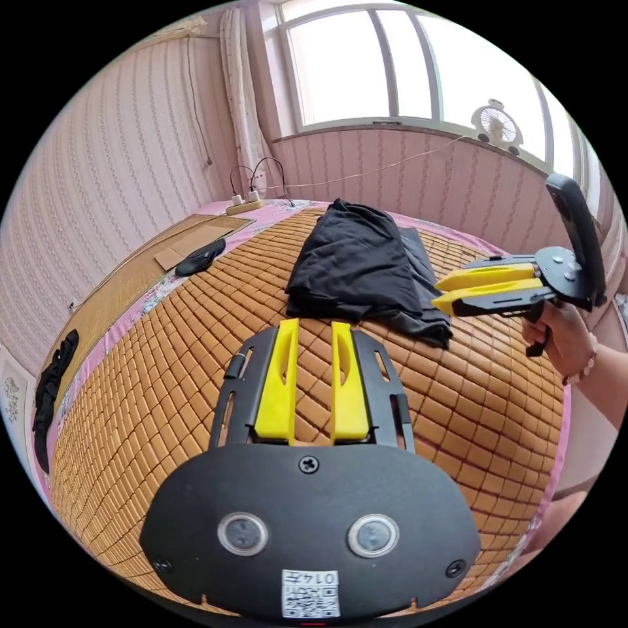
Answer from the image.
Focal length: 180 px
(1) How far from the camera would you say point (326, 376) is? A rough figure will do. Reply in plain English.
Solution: 234 millimeters or so.
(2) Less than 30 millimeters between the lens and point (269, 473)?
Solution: No
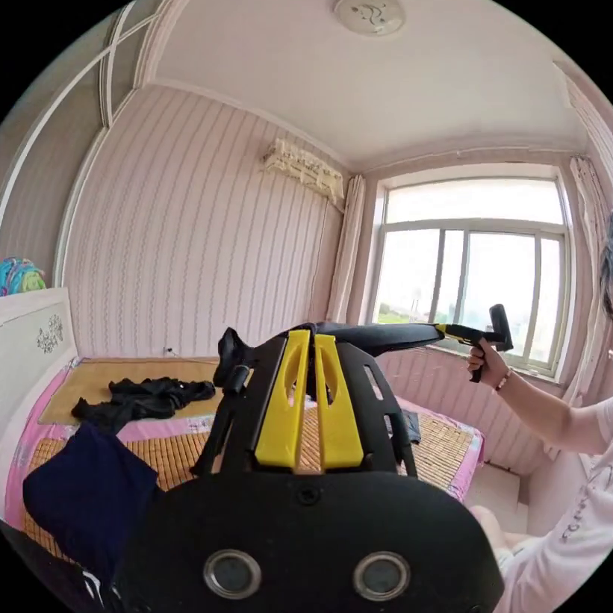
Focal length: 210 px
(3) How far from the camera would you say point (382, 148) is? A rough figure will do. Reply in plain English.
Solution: 1946 millimeters or so.
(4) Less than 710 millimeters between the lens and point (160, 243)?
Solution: No
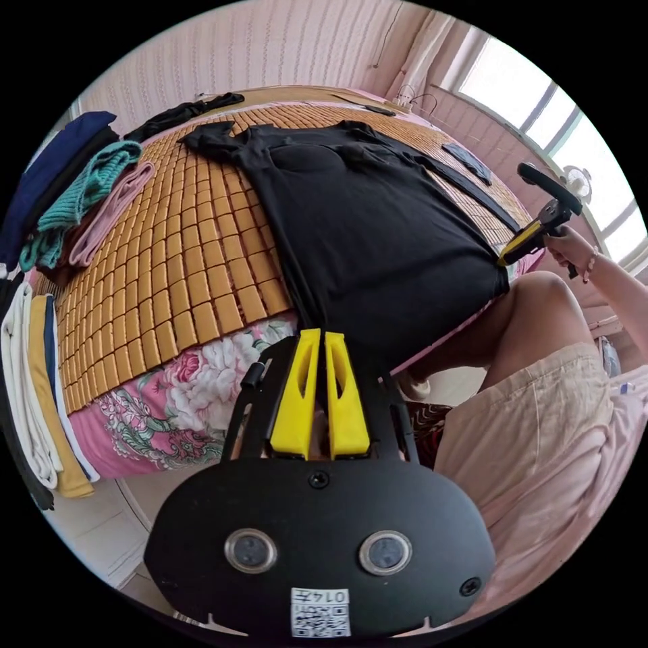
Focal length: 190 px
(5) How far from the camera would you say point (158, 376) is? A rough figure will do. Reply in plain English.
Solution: 132 millimeters or so.
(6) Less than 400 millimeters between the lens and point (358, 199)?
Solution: Yes
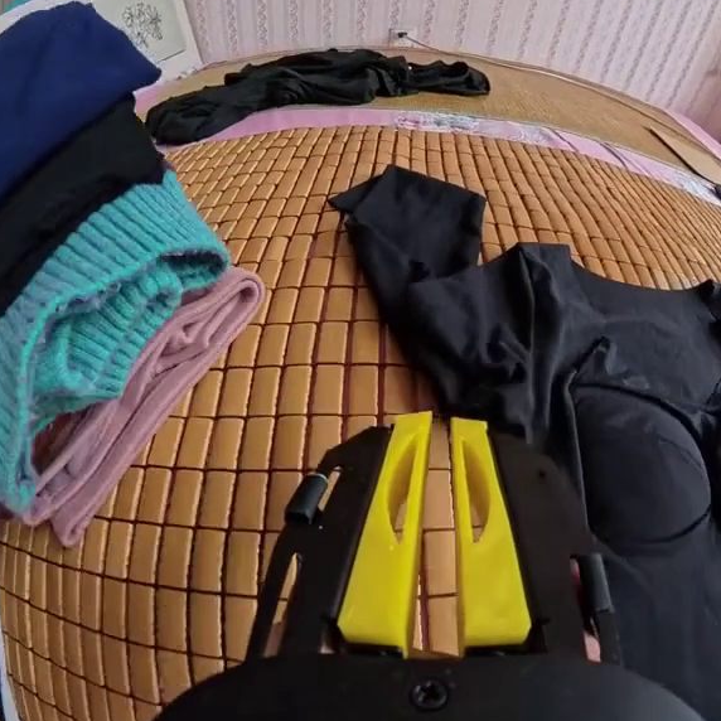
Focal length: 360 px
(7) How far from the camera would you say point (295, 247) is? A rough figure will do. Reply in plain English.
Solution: 323 millimeters or so.
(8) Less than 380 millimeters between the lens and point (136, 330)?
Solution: Yes
